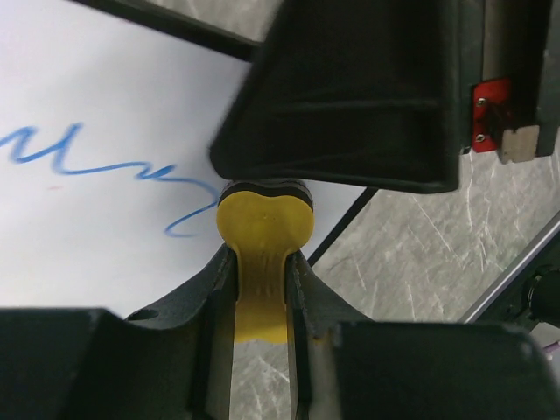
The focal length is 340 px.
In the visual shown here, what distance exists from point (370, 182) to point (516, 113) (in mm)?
38

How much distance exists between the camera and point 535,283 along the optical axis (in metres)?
0.393

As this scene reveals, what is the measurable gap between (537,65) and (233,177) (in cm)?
8.8

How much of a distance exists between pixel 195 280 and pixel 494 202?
0.371 metres

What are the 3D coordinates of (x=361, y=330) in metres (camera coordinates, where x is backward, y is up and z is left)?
(-0.035, -0.012, -0.009)

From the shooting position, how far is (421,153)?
9.0cm

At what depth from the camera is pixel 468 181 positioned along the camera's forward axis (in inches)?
13.77

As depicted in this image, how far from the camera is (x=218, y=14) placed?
24.2 cm

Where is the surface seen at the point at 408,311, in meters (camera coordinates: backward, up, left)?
(-0.350, -0.102, -0.133)

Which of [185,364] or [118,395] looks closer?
[118,395]

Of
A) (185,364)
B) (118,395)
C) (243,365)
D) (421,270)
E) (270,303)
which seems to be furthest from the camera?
(421,270)

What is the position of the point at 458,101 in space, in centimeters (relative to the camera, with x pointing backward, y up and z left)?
(-7.9, 2.6, -4.2)

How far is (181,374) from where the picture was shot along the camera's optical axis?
0.200ft

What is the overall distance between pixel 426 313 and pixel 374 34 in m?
0.345

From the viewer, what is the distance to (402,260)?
1.105 ft

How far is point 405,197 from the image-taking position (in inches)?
12.81

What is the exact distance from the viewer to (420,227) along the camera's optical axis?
338 millimetres

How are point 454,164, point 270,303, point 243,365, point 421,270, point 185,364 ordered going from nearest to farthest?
point 185,364
point 454,164
point 270,303
point 243,365
point 421,270

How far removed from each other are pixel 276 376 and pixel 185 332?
27.8 cm

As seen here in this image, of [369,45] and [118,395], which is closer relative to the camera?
[118,395]

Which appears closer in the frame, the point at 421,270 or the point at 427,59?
the point at 427,59

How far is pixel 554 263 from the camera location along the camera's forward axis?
1.358ft
